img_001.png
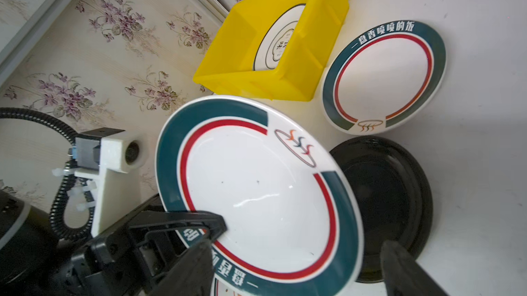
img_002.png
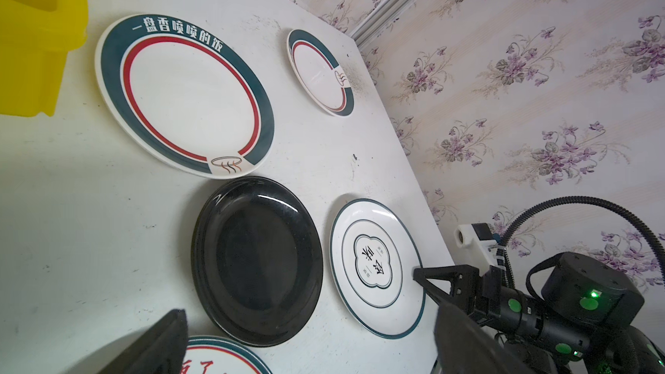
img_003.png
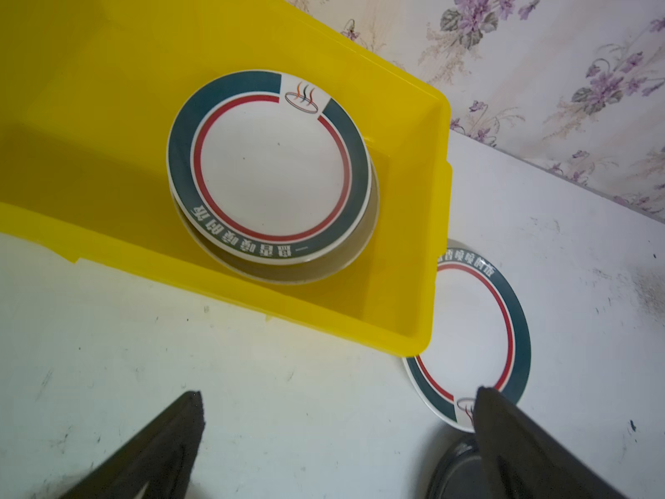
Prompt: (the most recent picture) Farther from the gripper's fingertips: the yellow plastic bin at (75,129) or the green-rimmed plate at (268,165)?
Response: the yellow plastic bin

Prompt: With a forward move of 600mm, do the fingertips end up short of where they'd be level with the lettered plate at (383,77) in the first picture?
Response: no

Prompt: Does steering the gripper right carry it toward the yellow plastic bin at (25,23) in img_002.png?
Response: no

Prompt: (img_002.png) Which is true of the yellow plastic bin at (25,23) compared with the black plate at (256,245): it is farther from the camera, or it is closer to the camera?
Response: closer

